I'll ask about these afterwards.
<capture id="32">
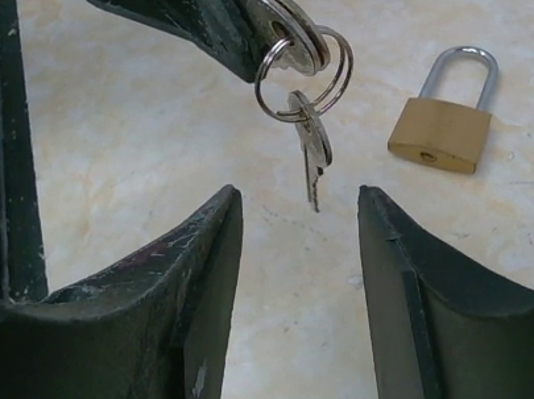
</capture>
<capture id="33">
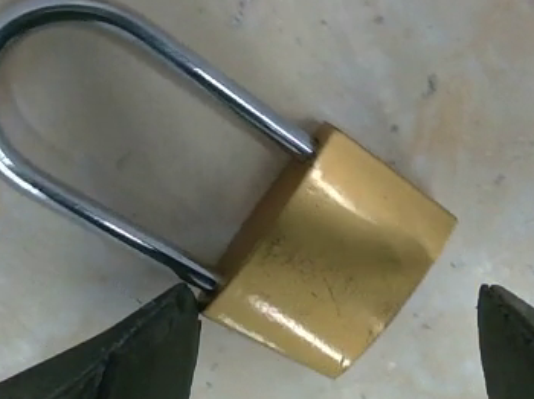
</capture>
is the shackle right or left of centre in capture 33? Left.
